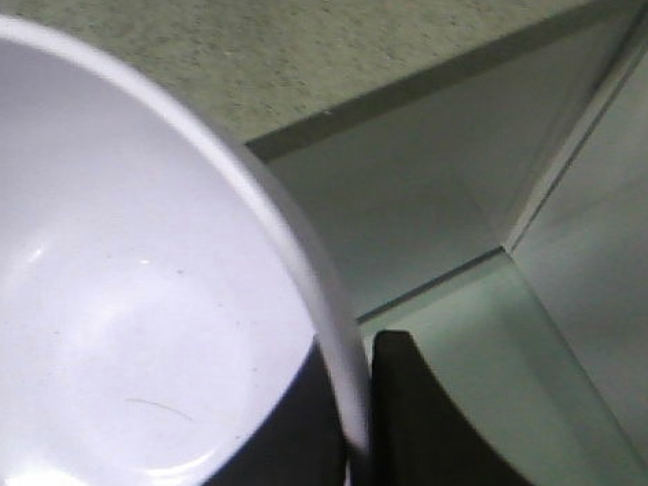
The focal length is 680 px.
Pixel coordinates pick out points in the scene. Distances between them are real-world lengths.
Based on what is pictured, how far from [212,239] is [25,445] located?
2.77 inches

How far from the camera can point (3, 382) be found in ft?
0.556

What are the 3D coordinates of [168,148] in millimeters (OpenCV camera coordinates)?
(-31, -19, 137)

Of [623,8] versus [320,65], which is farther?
[623,8]

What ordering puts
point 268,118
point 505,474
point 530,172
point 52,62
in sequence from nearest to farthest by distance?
point 505,474
point 52,62
point 268,118
point 530,172

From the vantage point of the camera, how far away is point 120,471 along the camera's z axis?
0.167 m

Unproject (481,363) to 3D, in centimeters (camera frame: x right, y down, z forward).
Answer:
(29.1, 22.2, 125.7)

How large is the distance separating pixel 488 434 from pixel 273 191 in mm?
973

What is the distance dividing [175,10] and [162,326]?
0.338 m

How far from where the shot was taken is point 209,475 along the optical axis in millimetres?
155

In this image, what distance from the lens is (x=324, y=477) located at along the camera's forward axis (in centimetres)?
7.5

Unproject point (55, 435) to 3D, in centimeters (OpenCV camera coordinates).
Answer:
(-6.3, 4.6, 17.0)

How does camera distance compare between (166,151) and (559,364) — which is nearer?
(166,151)

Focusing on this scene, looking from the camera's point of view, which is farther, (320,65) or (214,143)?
(320,65)

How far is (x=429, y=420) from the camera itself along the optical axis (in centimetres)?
8.7

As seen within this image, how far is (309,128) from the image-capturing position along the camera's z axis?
0.435m

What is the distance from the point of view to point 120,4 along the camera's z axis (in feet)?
1.471

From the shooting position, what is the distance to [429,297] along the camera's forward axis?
130.4 centimetres

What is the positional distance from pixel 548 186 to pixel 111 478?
834mm

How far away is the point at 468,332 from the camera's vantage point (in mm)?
1283

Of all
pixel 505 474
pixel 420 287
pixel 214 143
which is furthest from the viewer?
pixel 420 287

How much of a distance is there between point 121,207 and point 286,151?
300mm

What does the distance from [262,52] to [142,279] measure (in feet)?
0.995
